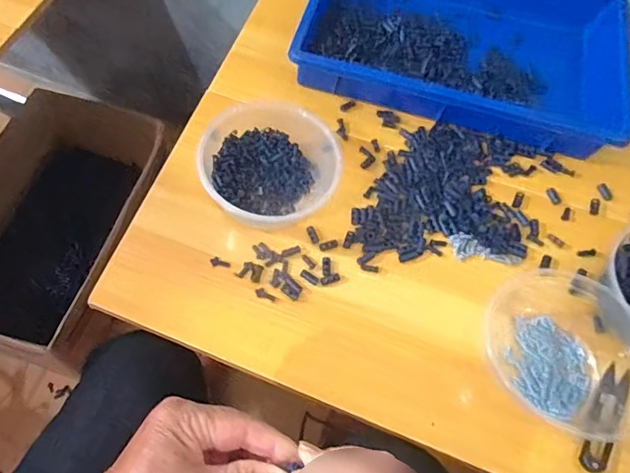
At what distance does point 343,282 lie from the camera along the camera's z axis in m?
0.525

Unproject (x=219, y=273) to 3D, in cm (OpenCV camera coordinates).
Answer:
(-9.9, 3.8, 50.7)

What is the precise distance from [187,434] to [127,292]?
225mm

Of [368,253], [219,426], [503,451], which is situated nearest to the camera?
[219,426]

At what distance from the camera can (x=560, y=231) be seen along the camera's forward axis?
596mm

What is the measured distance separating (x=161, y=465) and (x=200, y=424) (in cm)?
3.2

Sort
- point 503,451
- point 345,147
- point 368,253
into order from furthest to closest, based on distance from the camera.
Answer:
1. point 345,147
2. point 368,253
3. point 503,451

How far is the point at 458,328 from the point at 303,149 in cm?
24.2

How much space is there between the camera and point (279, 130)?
1.874 feet

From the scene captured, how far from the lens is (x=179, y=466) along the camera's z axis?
27.8cm

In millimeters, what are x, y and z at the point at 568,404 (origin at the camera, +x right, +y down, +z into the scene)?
(212, 144, 502)

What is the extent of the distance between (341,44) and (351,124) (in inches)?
4.51

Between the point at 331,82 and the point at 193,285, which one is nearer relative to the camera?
the point at 193,285

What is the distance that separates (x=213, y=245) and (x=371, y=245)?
0.533 feet

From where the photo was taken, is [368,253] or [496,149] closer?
[368,253]

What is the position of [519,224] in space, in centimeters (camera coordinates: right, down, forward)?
(20.7, -1.4, 58.7)

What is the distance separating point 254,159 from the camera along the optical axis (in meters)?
0.551

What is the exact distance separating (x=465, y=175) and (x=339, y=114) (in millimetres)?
157

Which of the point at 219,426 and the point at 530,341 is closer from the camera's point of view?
the point at 219,426

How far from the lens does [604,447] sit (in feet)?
1.603

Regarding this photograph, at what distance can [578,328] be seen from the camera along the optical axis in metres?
0.546

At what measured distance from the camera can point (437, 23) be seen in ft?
2.326

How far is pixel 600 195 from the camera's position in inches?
24.61
